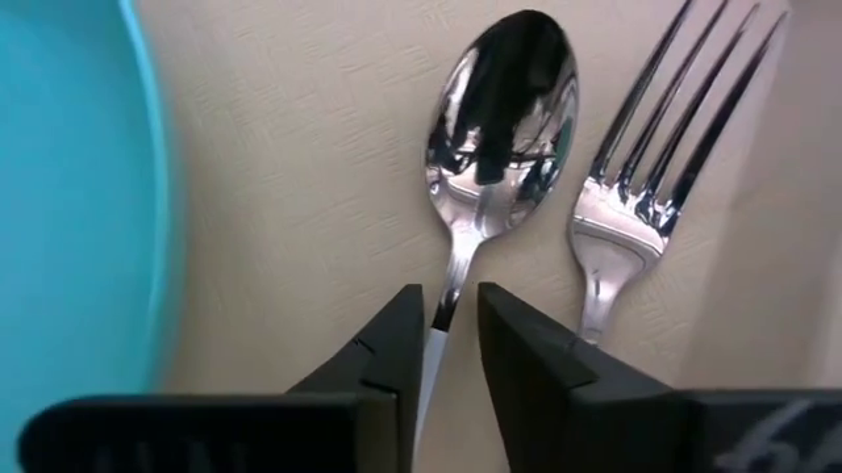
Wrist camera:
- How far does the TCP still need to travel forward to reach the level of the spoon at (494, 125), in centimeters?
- 0.8 centimeters.
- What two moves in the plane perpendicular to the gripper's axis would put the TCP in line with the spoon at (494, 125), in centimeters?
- 0.7 centimeters to the right, 4.5 centimeters up.
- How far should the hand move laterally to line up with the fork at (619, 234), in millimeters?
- 40 millimeters to the right.
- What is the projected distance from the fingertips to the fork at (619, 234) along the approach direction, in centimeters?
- 0.6 centimeters.
